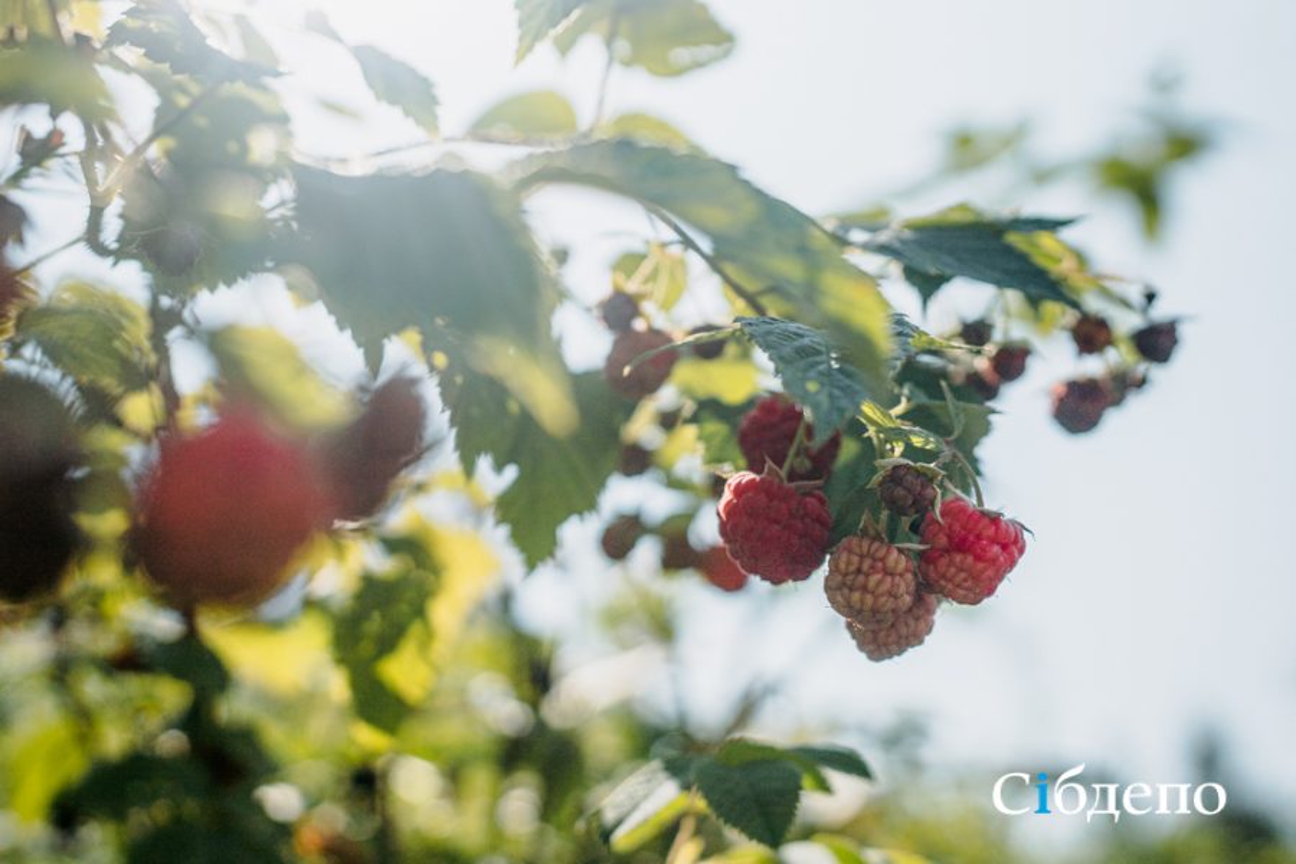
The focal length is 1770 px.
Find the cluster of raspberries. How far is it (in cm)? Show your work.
Pixel: (870, 565)
Edges: (720, 522), (1002, 579)
Size in the image = √((1002 − 720)² + (579 − 522)²) = 288 px
Actual size ≈ 5.3 cm
Distance from the camera = focal length × actual size / size in the image = 1770 × 5.3 / 288 = 32.6 cm
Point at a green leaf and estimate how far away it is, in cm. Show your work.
Pixel: (740, 236)
Edges: (582, 144), (890, 334)
Size in the image = √((890 − 582)² + (334 − 144)²) = 362 px
Actual size ≈ 6.2 cm
Distance from the camera = focal length × actual size / size in the image = 1770 × 6.2 / 362 = 30.3 cm
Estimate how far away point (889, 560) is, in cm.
32.3
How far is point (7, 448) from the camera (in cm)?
34.4
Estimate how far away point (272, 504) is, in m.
0.350
